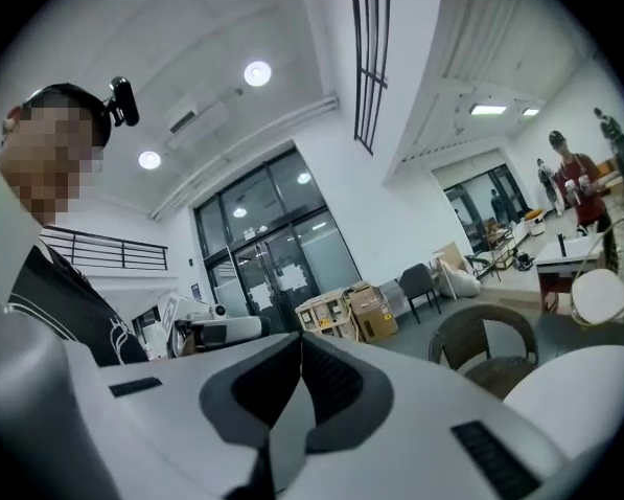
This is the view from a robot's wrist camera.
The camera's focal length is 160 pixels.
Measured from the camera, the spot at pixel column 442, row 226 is 2.64 m away.
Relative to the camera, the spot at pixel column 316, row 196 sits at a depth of 3.42 m.
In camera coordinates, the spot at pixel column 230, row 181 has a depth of 3.70 m.
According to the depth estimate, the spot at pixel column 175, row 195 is 3.16 m from the camera.
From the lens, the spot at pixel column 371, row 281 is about 2.86 m away.
